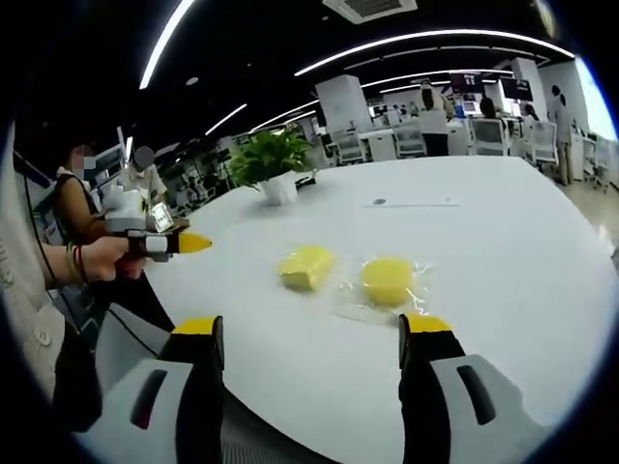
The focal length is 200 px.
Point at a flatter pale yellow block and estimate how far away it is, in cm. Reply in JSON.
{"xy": [304, 270], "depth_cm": 35.4}
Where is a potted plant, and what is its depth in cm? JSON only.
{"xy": [265, 161], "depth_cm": 73.8}
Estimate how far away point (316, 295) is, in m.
0.34
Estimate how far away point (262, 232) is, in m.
0.68
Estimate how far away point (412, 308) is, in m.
0.25
